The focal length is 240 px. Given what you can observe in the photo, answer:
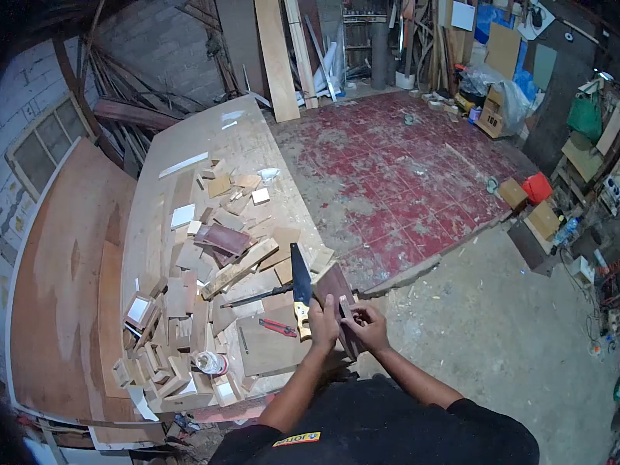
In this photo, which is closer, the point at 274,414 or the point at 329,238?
the point at 274,414

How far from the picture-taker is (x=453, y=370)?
118.2 cm

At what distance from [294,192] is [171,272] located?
2.387 feet

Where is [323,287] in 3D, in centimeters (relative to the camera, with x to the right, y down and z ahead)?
(2.9, 12.4, 52.9)

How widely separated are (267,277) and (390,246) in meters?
1.023

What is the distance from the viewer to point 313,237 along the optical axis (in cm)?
103.9

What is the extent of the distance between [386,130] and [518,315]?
2.302 metres

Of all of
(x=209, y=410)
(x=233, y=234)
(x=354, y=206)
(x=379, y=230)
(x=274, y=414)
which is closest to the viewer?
(x=274, y=414)

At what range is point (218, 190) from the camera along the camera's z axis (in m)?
1.289

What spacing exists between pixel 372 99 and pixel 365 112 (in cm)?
42.9

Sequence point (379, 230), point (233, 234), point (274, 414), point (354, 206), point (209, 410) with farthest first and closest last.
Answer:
point (354, 206) → point (379, 230) → point (233, 234) → point (209, 410) → point (274, 414)

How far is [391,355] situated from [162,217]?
4.406 feet

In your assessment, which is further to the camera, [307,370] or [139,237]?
[139,237]

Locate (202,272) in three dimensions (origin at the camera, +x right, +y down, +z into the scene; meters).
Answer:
(-0.476, 0.171, 0.968)

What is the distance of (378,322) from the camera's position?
1.617 ft

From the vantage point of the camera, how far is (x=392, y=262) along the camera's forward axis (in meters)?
1.560

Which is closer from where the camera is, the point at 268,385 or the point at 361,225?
the point at 268,385

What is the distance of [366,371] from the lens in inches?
51.62

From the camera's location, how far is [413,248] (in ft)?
5.202

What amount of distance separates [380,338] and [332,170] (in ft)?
6.189

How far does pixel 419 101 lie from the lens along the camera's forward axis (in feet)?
8.993

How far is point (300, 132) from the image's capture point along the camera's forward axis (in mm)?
2606

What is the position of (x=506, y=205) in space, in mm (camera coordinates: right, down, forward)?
(1898, -282, 1728)
